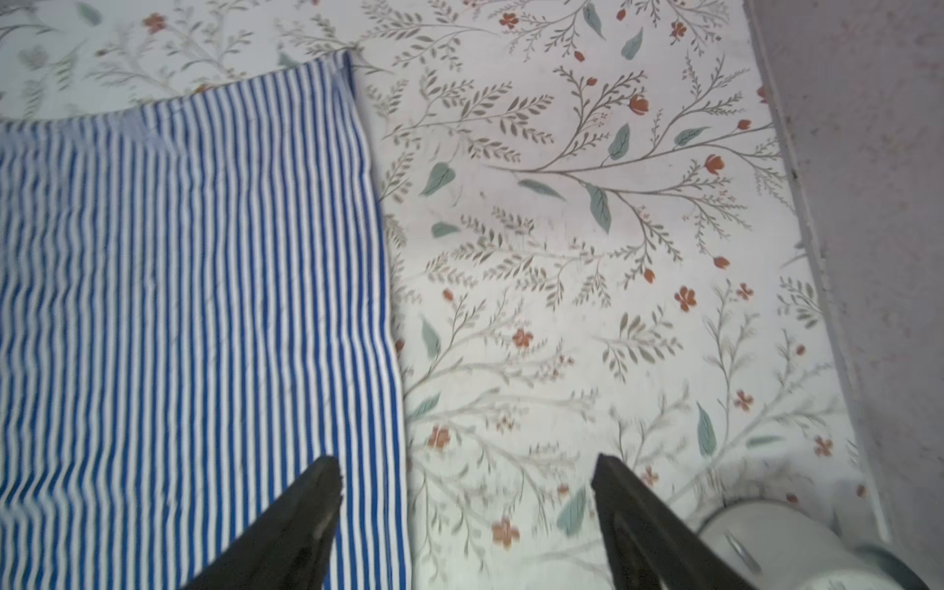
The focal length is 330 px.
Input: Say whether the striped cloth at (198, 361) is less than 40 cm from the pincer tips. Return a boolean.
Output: true
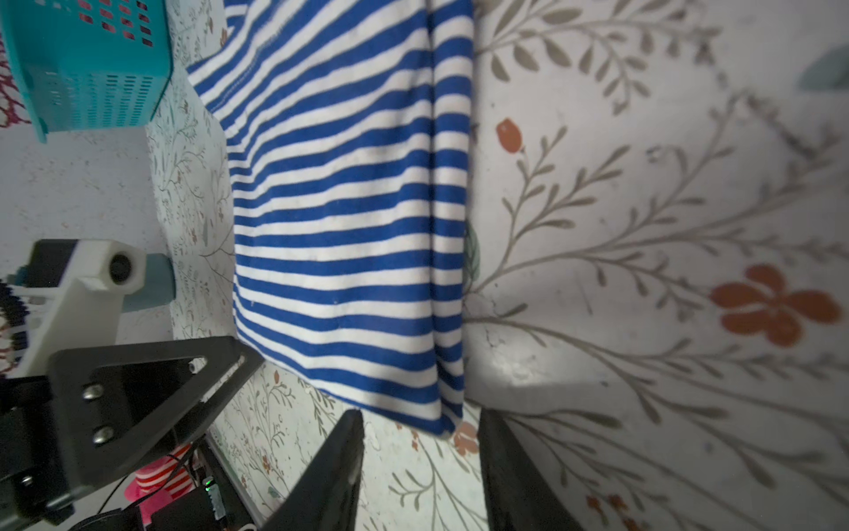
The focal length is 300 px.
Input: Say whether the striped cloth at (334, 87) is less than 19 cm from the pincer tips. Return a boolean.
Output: true
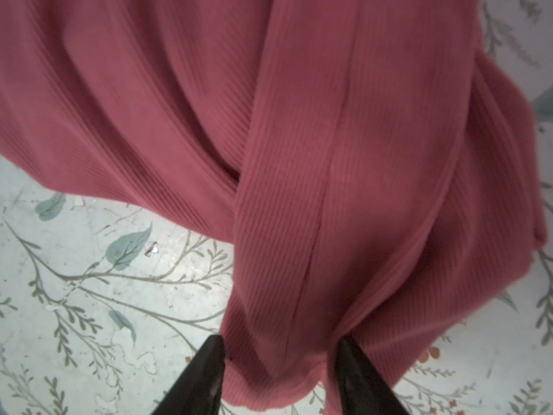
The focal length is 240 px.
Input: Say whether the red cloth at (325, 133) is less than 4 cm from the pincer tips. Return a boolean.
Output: false
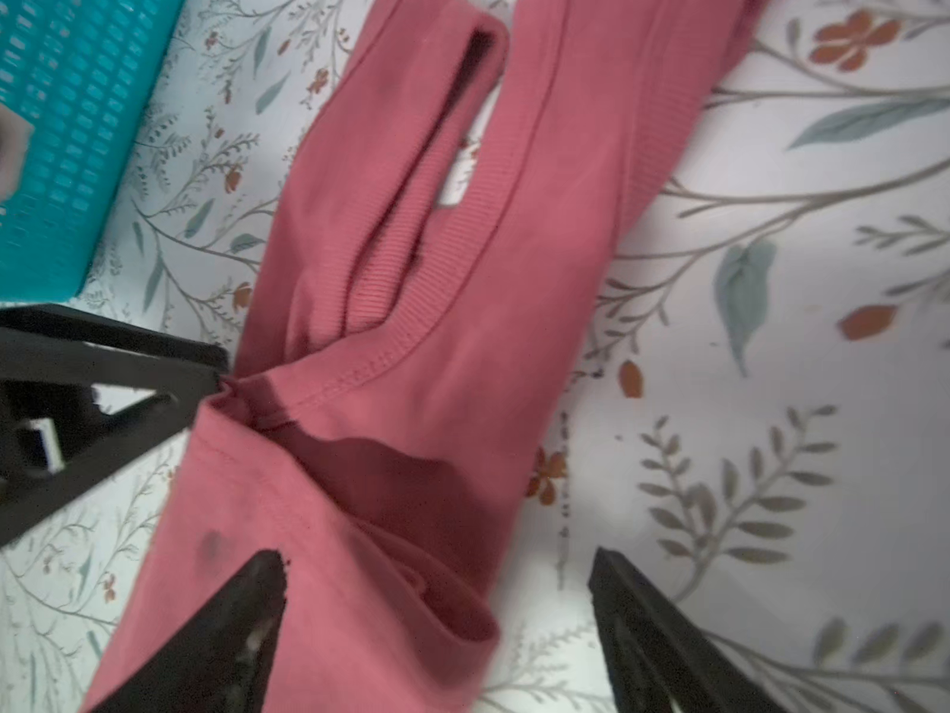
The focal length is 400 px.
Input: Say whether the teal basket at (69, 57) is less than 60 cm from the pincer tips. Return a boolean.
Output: true
